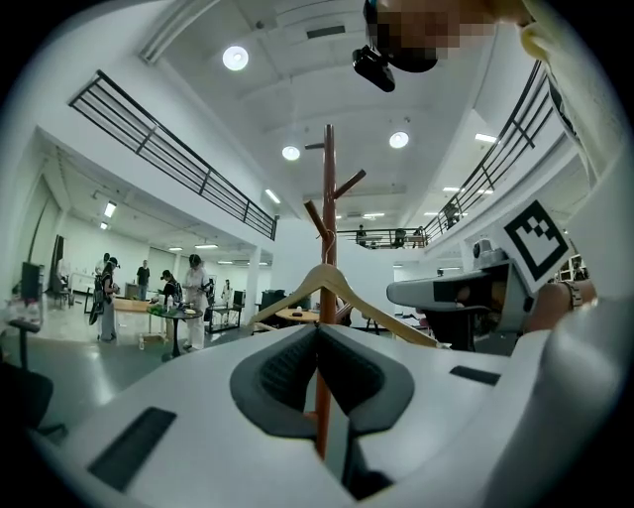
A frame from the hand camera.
Checking the spot at pixel [198, 171] against the spot at pixel [454, 214], the one with less depth is the spot at pixel [198, 171].
The depth at the spot at pixel [443, 232] is 16 ft.
The spot at pixel [223, 331] is at a depth of 11 ft.
The spot at pixel [303, 263] has a depth from the camera of 16 ft.
